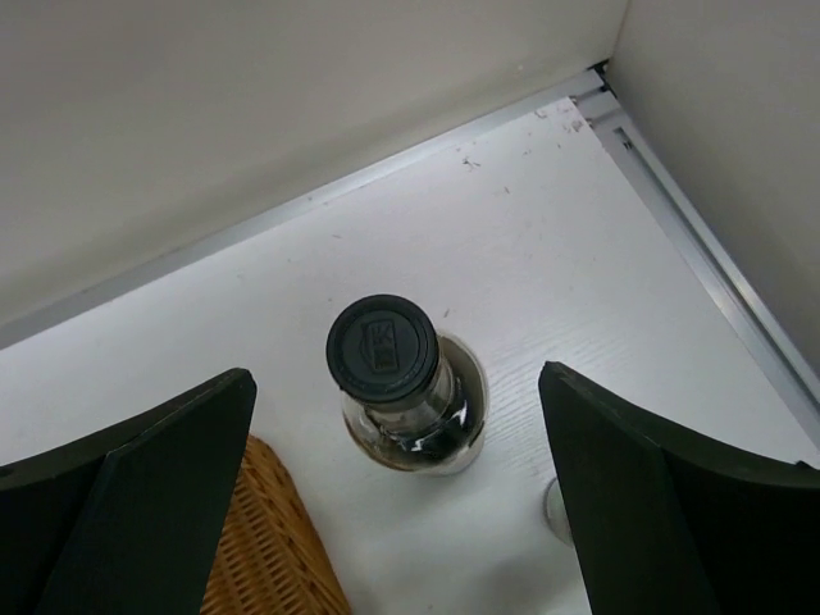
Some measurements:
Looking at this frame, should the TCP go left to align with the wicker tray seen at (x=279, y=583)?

Yes

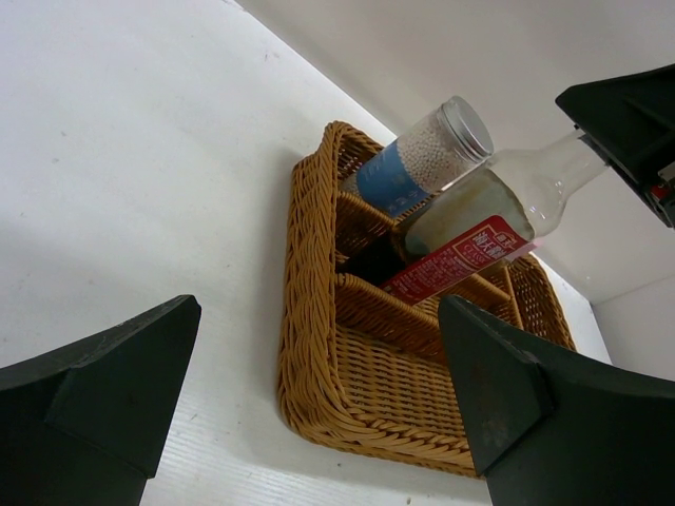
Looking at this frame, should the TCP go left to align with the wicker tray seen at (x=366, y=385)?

No

